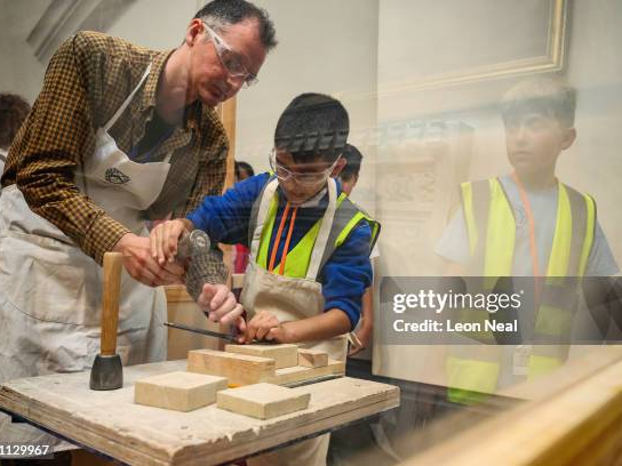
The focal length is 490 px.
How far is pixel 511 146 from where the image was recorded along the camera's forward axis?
0.90 meters

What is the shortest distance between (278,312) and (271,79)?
41 centimetres

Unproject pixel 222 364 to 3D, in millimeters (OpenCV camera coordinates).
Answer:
(-138, 205, 760)

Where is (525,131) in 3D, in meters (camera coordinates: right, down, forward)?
(0.40, -0.19, 0.91)

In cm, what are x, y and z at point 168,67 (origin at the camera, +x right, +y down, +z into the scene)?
(-23, -27, 80)

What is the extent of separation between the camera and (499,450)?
603mm

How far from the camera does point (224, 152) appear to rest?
0.88 m

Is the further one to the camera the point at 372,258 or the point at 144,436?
the point at 372,258

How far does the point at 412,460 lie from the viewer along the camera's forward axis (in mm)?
734

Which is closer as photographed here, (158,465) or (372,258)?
(158,465)

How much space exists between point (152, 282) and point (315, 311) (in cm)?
27

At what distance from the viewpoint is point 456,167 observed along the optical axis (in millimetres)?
903

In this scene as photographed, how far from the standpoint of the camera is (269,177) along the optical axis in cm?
85

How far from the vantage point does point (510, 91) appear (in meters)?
0.91

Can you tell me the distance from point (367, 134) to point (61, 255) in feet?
1.80

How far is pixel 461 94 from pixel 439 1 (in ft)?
0.58

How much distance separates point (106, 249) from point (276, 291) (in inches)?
10.8

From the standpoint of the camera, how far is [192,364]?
31.0 inches

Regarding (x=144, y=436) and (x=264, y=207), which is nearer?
(x=144, y=436)

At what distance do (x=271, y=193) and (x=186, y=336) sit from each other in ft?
0.95

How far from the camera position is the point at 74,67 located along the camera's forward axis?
0.75 m
